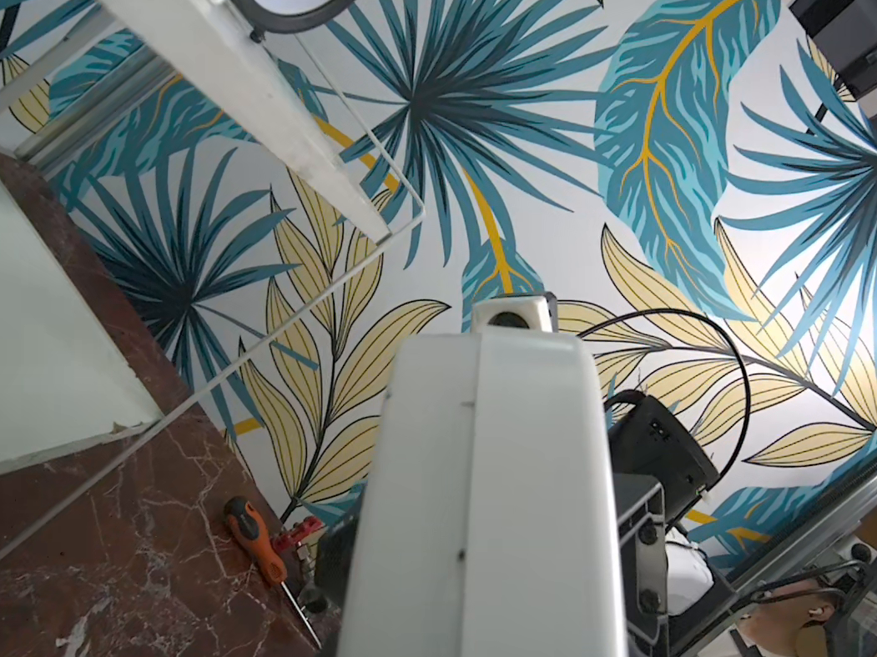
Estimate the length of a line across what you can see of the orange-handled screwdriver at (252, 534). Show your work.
Physical span: about 10.3 cm
Edge pixels: (229, 501), (285, 580)
Span in the image = sqrt((285 - 229)^2 + (580 - 501)^2) = 97 px
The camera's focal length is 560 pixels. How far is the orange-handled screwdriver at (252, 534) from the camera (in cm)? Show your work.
Distance from the camera = focal length * physical span / span in the image = 560 * 10.3 / 97 = 59.5 cm
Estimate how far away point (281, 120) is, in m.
0.152
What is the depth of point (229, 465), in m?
0.700
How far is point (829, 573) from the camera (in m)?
0.757
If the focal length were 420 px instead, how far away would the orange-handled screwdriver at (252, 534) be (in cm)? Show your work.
Distance from the camera = focal length * physical span / span in the image = 420 * 10.3 / 97 = 44.6 cm
